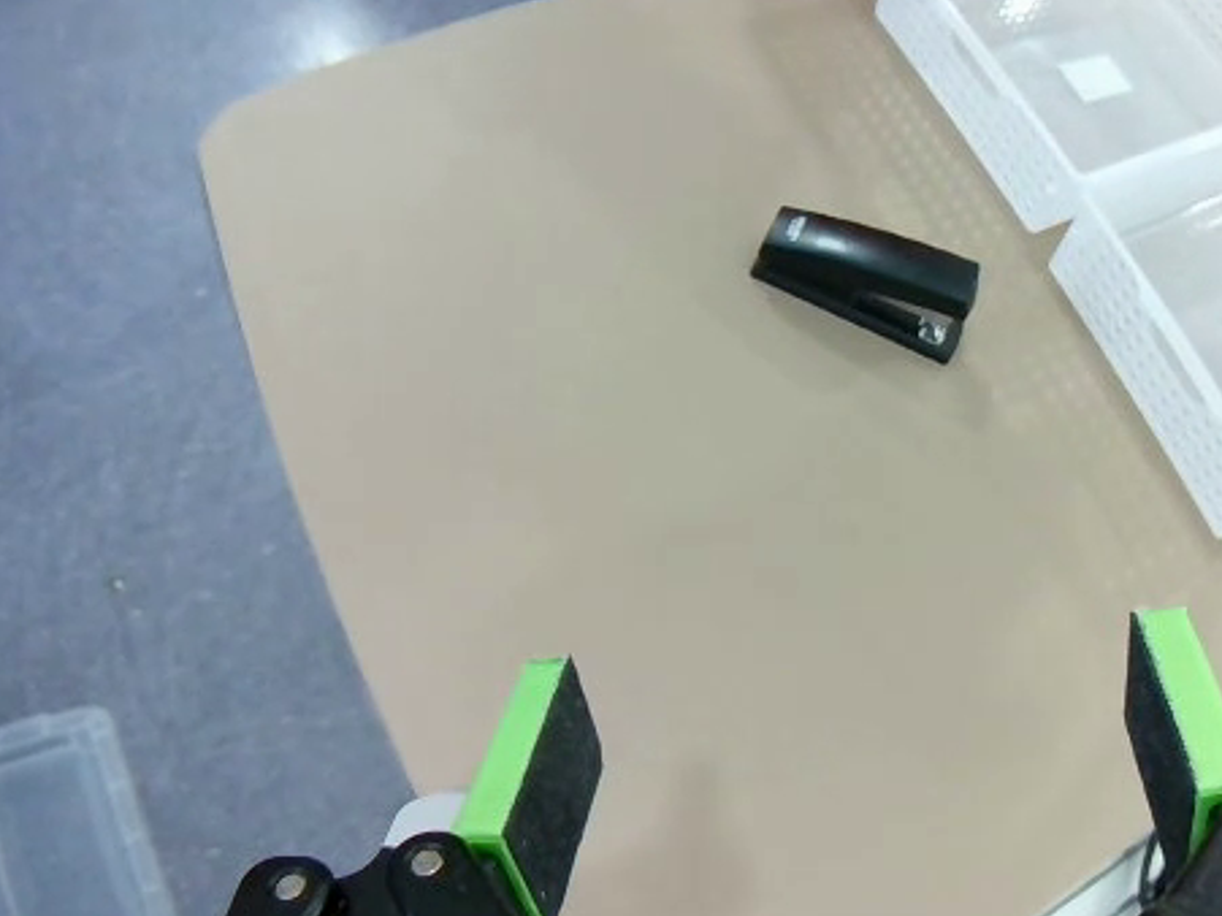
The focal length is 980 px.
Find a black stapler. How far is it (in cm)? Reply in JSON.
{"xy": [900, 288], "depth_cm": 49.6}
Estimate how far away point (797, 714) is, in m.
0.45
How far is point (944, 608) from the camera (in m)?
0.48
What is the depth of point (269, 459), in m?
1.35
